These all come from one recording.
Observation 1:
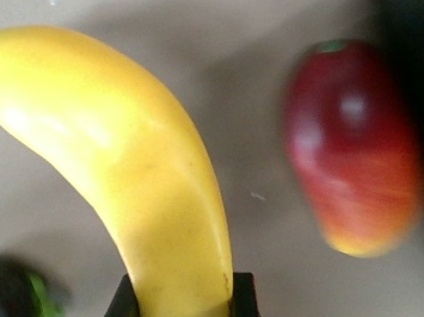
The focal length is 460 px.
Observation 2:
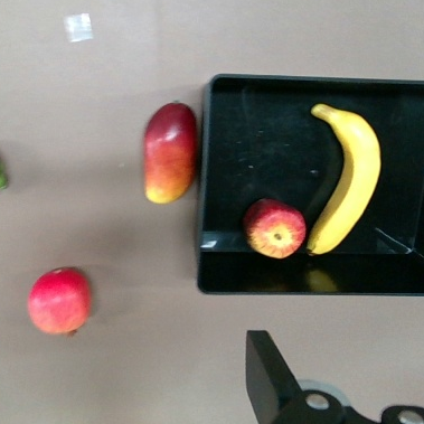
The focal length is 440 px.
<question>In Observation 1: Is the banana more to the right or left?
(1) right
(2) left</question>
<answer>(2)</answer>
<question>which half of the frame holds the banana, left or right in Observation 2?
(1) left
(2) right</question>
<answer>(2)</answer>
